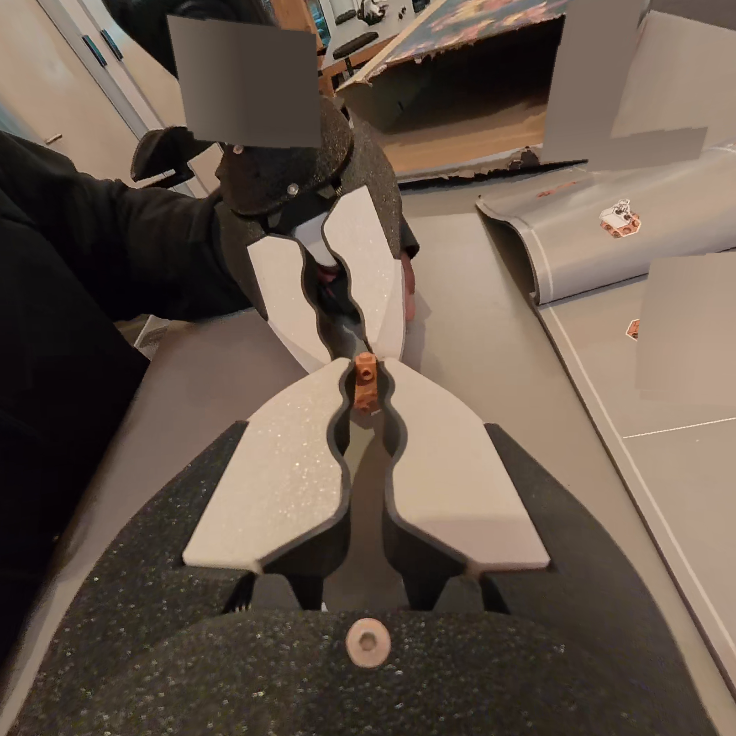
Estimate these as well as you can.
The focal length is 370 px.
Query: Based on this photo, what's the distance between point column 439, row 139 and point column 128, row 159? Give it in centimetres. Digits only.
Result: 294.8
Query: Camera-to-point column 540, row 228 range? Give it in centimetres. Digits only.
Result: 20.3
Query: Not the pixel distance, the real one: how far is point column 475, row 365 from point column 474, row 515? Give it in centimetres. Digits only.
Result: 14.8
